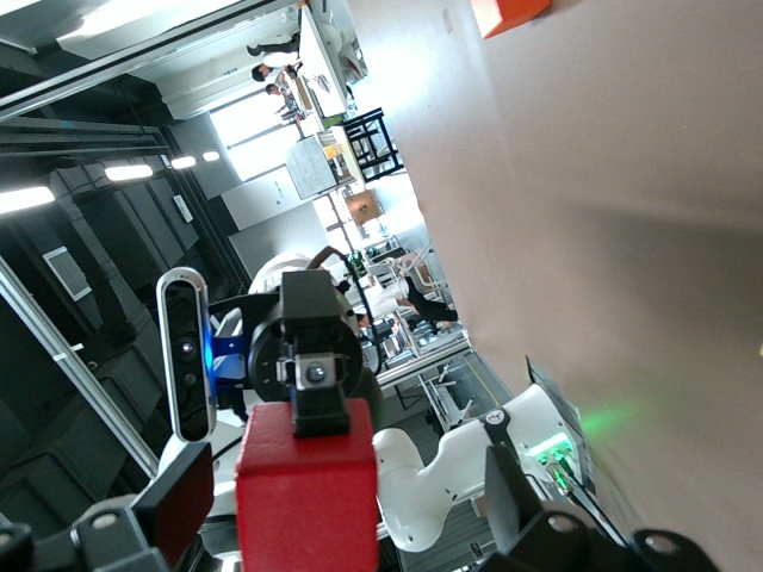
<question>Test item: indicate whether the red block at pixel 308,489 is located left or right of the gripper.
(A) left
(B) right</question>
<answer>A</answer>
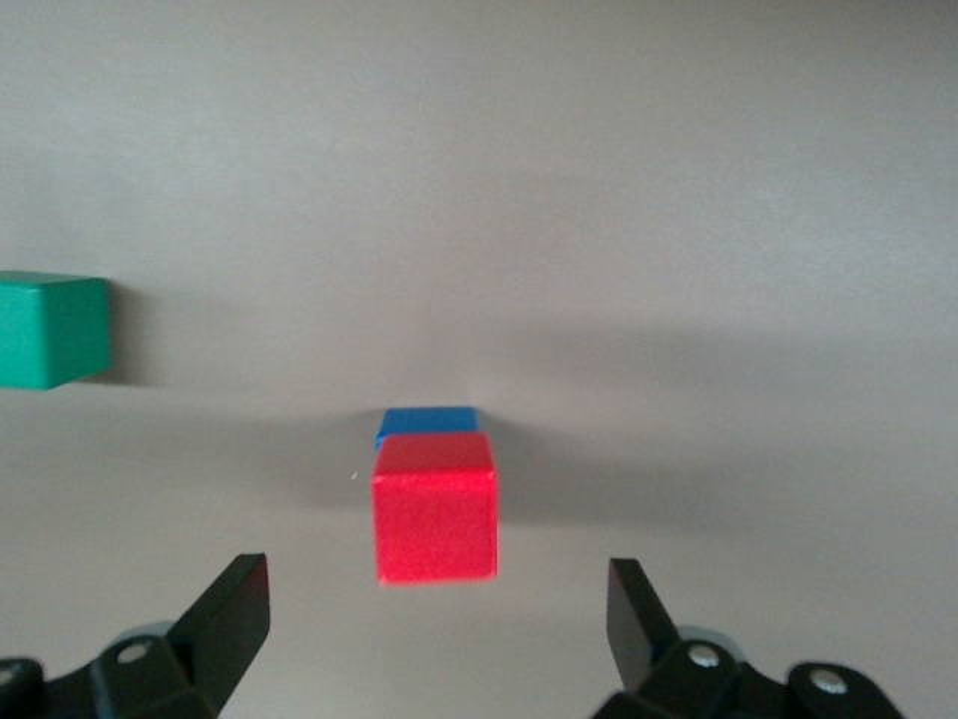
<question>Test item: indicate whether the blue block at pixel 427,421 is located left or right of the gripper.
(A) left
(B) right</question>
<answer>A</answer>
